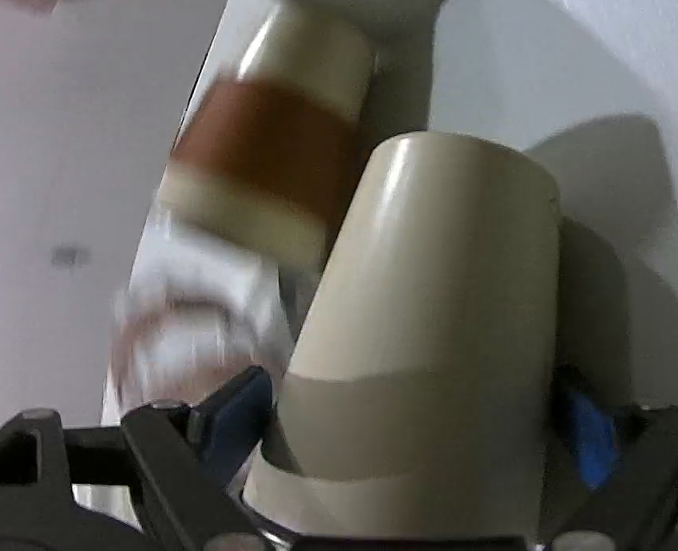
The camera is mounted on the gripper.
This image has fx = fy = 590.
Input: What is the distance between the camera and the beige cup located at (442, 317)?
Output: 0.11 m
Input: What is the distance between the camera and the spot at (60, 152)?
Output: 0.96 m
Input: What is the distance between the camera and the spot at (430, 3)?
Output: 0.22 m
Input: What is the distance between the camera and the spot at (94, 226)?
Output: 1.04 m
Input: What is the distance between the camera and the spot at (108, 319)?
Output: 1.12 m
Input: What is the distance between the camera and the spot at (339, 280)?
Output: 0.12 m
